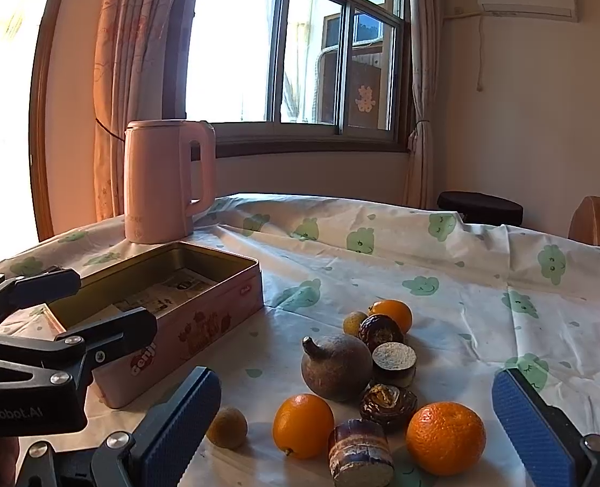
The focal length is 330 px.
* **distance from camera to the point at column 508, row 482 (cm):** 12.0
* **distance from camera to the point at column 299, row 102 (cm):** 175.1
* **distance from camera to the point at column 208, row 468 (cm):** 15.4
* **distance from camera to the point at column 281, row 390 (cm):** 22.2
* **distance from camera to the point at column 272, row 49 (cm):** 150.4
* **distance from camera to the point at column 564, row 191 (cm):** 178.3
